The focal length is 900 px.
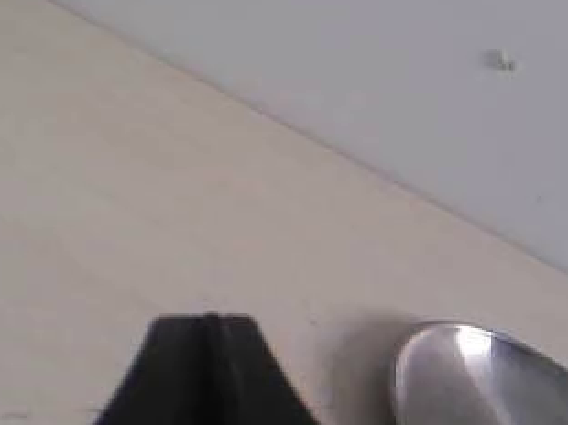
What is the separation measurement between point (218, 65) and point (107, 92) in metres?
0.11

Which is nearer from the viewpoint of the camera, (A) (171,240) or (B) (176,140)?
(A) (171,240)

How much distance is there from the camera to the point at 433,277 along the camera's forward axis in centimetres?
62.4

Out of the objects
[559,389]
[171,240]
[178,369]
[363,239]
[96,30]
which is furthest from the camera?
[96,30]

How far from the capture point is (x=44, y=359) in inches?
15.16

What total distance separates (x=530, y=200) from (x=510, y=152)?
0.145 feet

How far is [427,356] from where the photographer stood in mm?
523

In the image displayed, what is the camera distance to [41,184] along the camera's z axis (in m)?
0.48

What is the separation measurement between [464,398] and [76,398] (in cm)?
23.5

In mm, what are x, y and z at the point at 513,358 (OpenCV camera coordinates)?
(135, 85, 562)

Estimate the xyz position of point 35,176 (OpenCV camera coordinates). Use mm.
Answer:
(-135, -19, 483)

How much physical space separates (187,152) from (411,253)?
171 millimetres

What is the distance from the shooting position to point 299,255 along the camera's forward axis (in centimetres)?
55.8

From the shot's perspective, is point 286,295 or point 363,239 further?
point 363,239

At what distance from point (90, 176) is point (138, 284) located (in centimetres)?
8.7

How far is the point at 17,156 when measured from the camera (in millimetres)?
490

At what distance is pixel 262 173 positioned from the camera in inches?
24.43

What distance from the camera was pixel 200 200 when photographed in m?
0.55

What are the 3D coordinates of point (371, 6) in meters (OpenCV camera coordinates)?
(0.062, -0.148, 0.644)

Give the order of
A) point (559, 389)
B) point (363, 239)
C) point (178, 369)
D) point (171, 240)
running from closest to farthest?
point (178, 369)
point (171, 240)
point (559, 389)
point (363, 239)

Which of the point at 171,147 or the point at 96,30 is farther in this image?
the point at 96,30

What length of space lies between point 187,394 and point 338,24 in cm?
58.3

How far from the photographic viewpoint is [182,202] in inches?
21.14
